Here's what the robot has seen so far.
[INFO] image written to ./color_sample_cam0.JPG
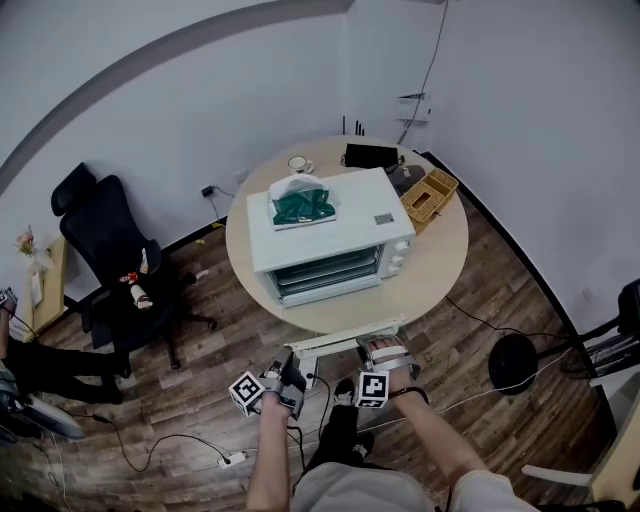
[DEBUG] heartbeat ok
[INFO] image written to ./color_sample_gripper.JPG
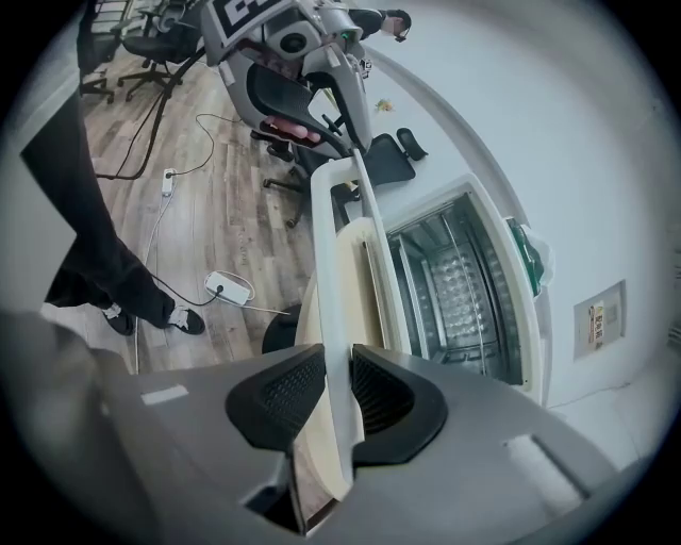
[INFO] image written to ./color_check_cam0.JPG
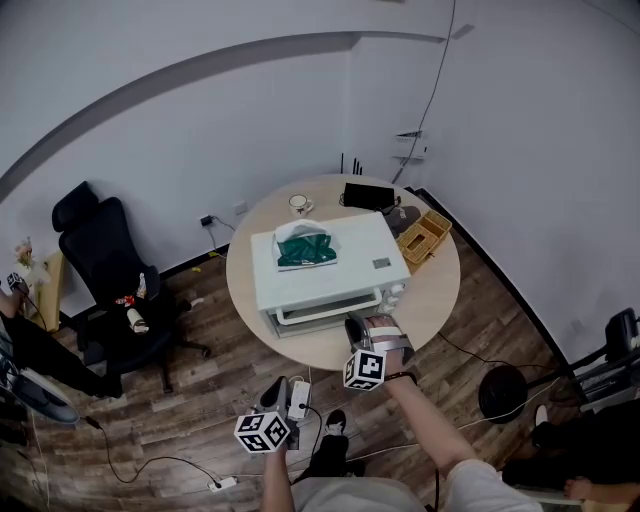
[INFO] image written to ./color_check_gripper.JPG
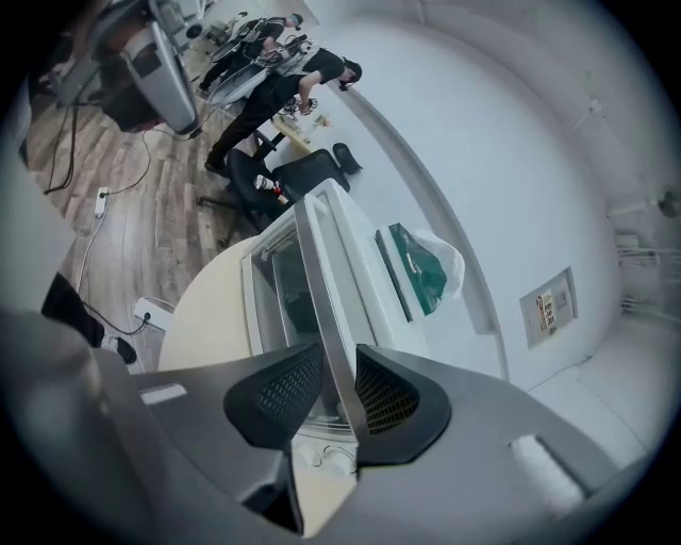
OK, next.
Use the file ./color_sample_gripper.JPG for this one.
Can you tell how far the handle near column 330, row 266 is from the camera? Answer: 11.7 cm
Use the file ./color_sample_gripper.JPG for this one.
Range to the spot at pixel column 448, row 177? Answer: 102.7 cm
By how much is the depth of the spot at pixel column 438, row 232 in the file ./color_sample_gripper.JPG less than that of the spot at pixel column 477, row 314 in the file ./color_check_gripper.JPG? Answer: 62.6 cm
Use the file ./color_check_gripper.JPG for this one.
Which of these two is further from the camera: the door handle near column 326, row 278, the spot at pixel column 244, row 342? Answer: the spot at pixel column 244, row 342
